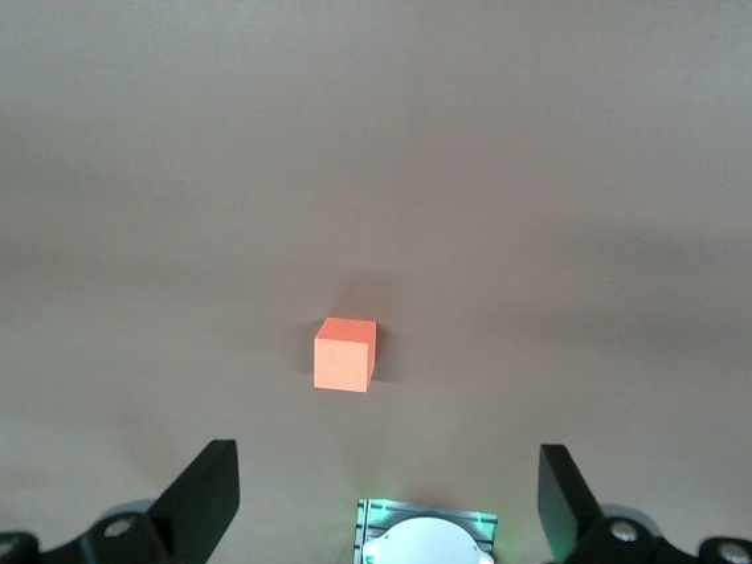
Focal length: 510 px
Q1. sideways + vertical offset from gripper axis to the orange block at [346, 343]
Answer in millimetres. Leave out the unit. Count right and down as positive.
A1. -74, 71

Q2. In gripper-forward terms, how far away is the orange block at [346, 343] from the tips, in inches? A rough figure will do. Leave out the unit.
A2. 16

